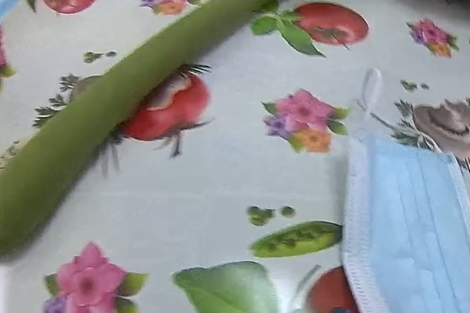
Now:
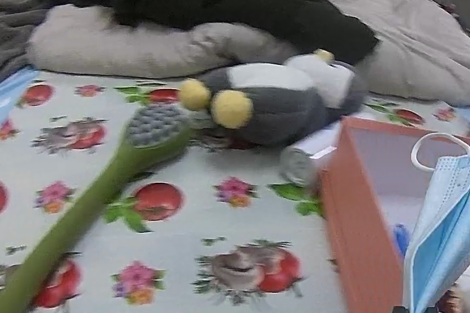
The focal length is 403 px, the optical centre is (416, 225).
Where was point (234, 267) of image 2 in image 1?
[445, 126]
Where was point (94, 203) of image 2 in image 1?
[239, 6]
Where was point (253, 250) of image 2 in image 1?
[465, 111]
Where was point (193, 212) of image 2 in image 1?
[382, 47]
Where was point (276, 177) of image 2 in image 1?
out of view
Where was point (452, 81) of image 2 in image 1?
out of view
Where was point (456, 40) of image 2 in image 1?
out of view
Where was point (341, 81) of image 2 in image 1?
out of view
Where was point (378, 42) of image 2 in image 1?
out of view
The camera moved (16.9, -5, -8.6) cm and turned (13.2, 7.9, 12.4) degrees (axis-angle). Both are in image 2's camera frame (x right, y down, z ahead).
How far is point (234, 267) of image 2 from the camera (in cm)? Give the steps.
Match in image 1: (445, 126)
Lens distortion: too large to triangulate
Depth ≈ 40.9 cm
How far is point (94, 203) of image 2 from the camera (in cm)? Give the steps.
Match in image 1: (239, 6)
Lens distortion: too large to triangulate
Depth ≈ 35.1 cm
